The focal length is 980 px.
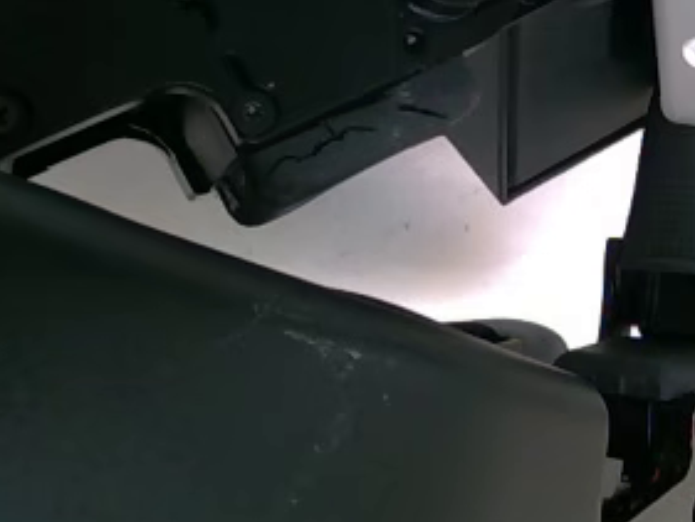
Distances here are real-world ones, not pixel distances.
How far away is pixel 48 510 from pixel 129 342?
1.0 cm

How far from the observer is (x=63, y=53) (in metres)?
0.076

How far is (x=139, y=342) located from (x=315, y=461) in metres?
0.016

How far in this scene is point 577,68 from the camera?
0.486 feet

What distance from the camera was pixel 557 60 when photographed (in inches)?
5.71

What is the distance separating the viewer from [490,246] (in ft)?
0.860

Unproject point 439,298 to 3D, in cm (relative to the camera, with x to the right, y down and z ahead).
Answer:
(2.5, 1.0, 26.9)

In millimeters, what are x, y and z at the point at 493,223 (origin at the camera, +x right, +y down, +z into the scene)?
(38, -10, 254)

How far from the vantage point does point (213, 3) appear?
0.260 ft

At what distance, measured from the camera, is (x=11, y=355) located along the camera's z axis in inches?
2.34

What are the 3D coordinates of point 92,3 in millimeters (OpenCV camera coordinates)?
(-19, -20, 76)

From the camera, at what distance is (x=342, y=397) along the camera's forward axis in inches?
2.84

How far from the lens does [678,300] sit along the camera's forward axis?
139mm

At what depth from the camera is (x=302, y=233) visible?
0.220 m
